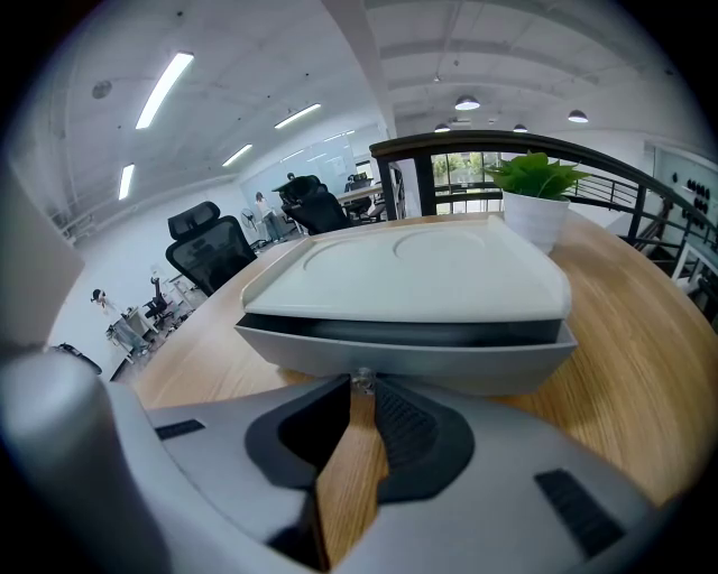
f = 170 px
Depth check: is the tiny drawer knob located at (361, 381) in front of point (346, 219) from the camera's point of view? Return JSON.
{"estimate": true}
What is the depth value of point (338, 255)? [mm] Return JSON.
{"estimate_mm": 180}
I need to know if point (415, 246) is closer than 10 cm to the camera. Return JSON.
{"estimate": false}
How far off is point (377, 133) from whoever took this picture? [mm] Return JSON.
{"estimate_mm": 3422}
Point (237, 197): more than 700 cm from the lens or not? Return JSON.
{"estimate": false}
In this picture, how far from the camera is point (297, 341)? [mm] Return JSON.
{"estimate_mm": 115}
